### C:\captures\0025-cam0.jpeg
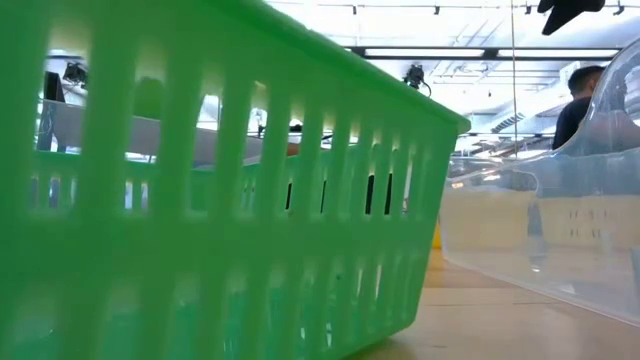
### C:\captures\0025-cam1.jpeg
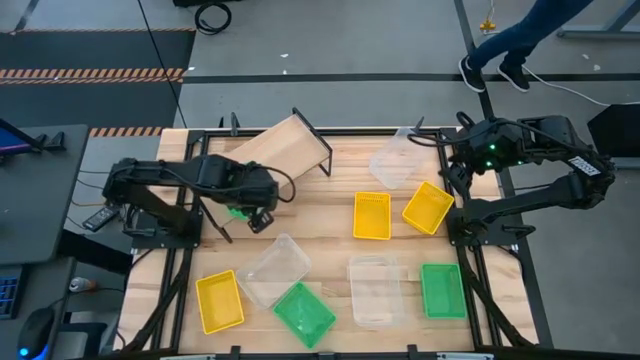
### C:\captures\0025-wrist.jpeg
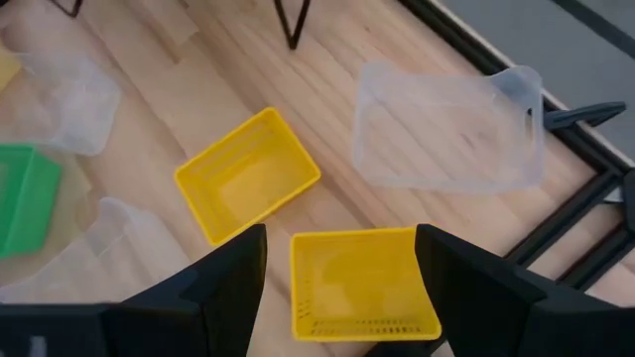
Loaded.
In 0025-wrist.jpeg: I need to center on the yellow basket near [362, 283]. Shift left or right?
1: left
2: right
2
